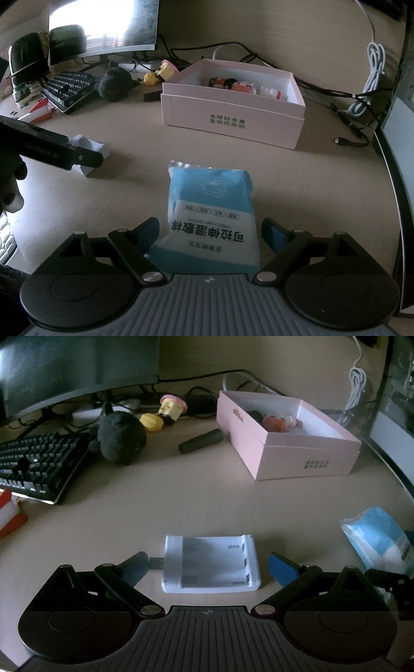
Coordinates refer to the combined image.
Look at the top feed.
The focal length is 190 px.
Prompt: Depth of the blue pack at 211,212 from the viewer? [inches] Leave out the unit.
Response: 5

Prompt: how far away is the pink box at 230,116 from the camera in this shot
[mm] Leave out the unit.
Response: 242

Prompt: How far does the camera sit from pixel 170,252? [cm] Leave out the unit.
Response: 10

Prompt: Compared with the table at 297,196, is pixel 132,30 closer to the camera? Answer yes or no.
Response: No

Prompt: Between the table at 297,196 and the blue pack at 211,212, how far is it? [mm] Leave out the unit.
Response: 125

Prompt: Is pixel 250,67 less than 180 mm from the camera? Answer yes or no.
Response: No

